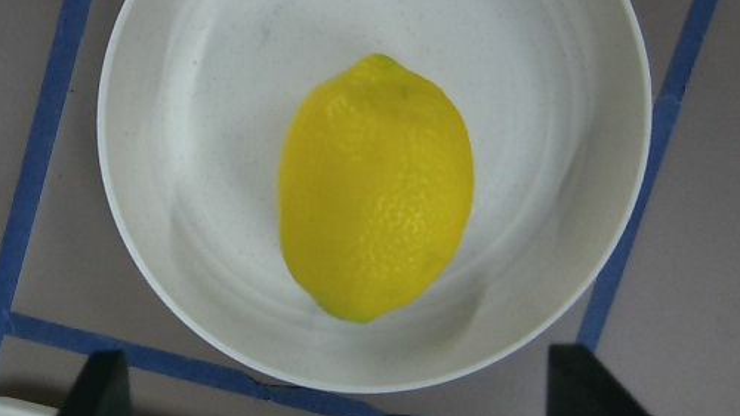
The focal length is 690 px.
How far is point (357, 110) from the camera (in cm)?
21.3
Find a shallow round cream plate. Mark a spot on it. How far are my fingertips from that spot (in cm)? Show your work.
Where the fingertips would meet: at (333, 363), depth ≈ 16.0 cm
Shallow round cream plate: at (191, 11), depth ≈ 25.3 cm
Forward = object depth − fingertip depth = 25.3 − 16.0 = 9.3 cm
Right of the fingertips ≈ -4.5 cm
Down from the fingertips ≈ -9.6 cm
Straight-line distance = √(forward² + right² + down²) = √(9.3² + (-4.5)² + (-9.6)²) = 14.1 cm
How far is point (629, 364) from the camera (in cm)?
28.9
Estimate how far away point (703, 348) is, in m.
0.29
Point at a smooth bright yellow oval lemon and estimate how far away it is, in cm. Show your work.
Location: (378, 188)
Opposite edges: (310, 294), (433, 84)
Span in the image = √((433 − 310)² + (294 − 84)²) = 243 px
True span ≈ 7.9 cm
Depth = focal length × true span ÷ span in the image = 690 × 7.9 ÷ 243 = 22.4 cm
